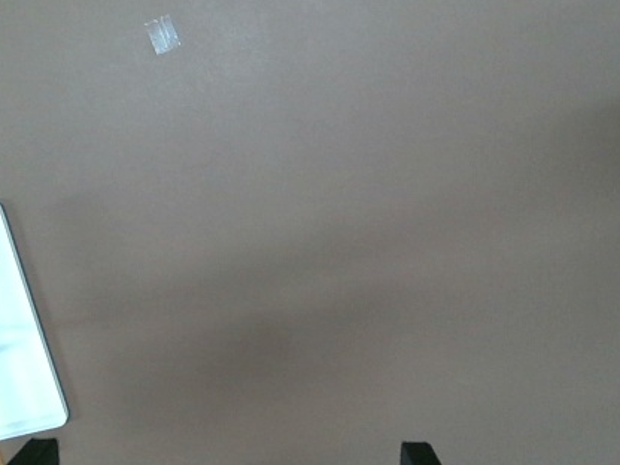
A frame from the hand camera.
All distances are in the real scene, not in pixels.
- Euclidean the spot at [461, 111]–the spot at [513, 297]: 19.5 centimeters
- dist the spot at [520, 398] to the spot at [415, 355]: 12.5 centimeters
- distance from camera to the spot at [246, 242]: 56.1 centimeters
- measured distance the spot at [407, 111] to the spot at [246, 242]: 19.7 centimeters
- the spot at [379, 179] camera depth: 56.2 centimeters
